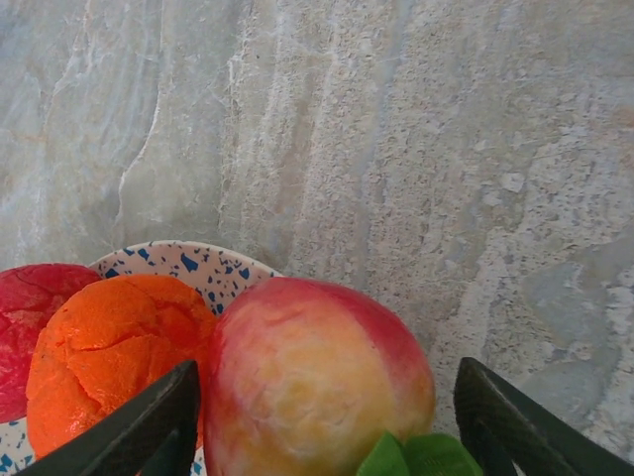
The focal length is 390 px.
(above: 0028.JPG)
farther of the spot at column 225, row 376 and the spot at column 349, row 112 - The spot at column 349, row 112
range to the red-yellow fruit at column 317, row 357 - 0.068 m
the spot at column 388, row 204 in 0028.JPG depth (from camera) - 0.131 m
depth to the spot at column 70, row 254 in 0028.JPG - 0.207 m
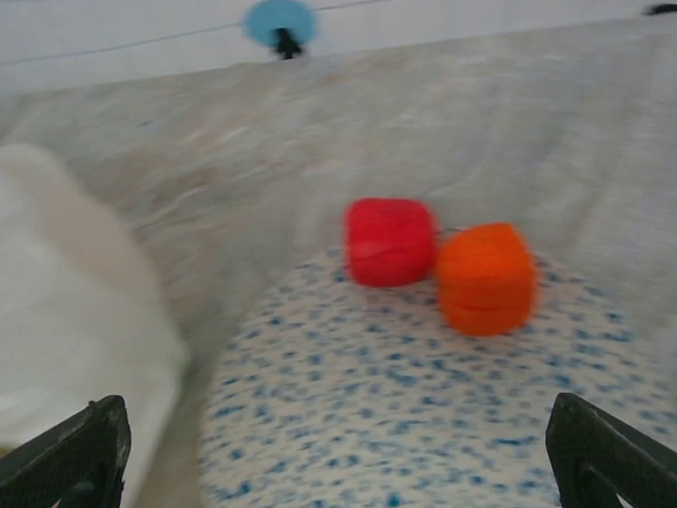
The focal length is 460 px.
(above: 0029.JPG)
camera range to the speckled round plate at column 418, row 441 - 0.250 m
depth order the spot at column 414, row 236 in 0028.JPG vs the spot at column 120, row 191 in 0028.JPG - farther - The spot at column 120, row 191 in 0028.JPG
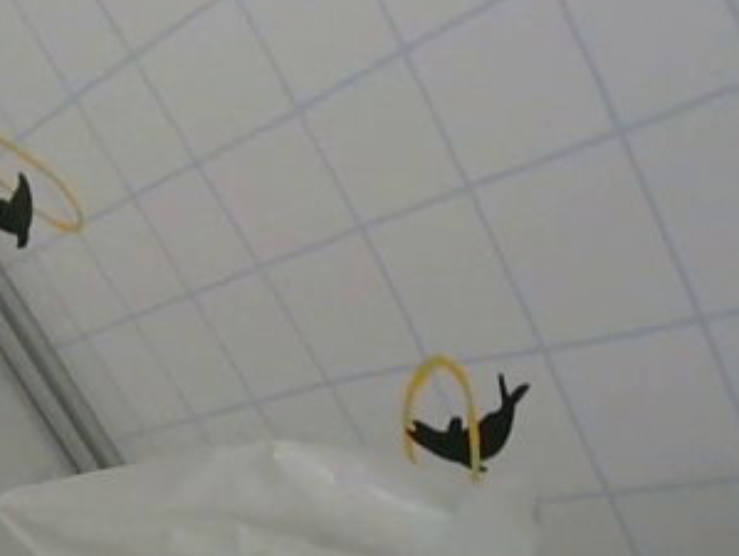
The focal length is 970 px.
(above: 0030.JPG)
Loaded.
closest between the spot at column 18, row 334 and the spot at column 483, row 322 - The spot at column 483, row 322
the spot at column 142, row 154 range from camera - 0.598 m
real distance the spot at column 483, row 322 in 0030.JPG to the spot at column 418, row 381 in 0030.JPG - 0.063 m
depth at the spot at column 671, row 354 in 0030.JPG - 0.477 m
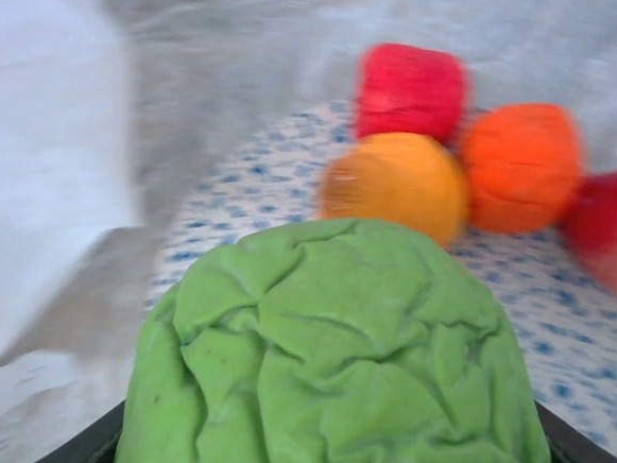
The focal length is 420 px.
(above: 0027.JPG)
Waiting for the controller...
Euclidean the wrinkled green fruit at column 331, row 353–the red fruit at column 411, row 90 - 0.166 m
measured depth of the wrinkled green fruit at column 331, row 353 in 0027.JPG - 0.065 m
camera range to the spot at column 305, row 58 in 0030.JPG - 0.507 m
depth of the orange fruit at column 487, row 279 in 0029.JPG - 0.236 m
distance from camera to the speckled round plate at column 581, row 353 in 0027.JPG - 0.188 m
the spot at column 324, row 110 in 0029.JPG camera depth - 0.450 m
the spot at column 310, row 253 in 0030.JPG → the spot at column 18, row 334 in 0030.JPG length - 0.298 m
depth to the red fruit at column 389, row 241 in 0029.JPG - 0.267 m
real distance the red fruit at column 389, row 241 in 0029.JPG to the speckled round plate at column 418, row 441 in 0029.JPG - 0.112 m
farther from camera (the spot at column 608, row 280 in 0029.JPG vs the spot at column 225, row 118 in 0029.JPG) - The spot at column 225, row 118 in 0029.JPG
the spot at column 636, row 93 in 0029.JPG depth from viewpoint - 0.361 m
